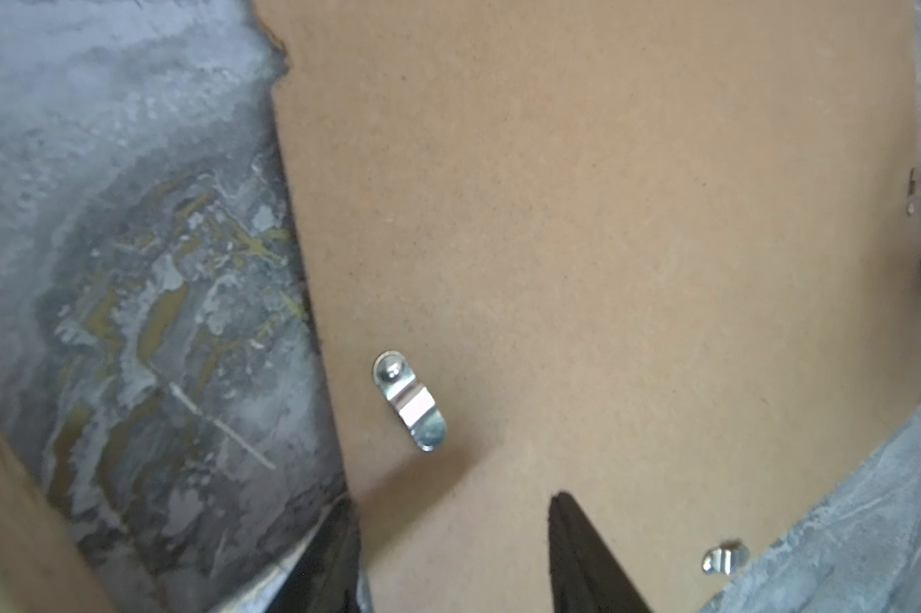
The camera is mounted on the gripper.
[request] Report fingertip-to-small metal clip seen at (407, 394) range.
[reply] 2.7 cm
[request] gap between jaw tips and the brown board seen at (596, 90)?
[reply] 10.9 cm
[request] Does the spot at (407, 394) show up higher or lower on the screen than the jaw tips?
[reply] higher
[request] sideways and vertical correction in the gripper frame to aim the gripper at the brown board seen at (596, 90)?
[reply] right: 4.1 cm, then up: 7.1 cm
